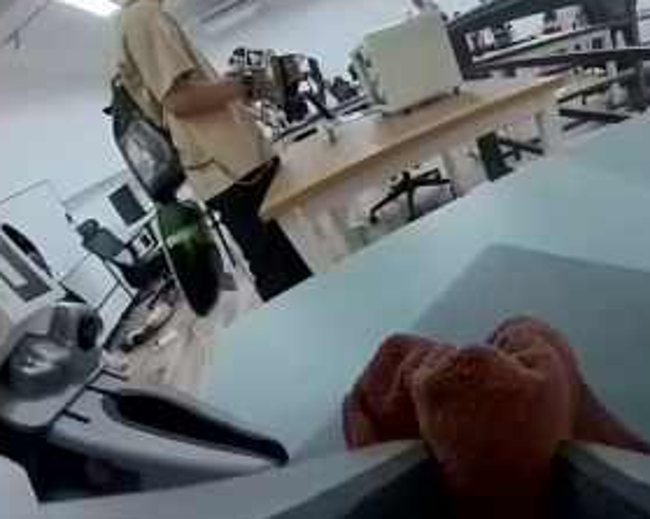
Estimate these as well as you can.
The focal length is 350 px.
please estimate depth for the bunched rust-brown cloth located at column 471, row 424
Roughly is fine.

8 centimeters

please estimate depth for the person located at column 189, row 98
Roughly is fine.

110 centimeters

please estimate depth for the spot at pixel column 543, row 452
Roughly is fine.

8 centimeters

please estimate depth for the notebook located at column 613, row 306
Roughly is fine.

13 centimeters

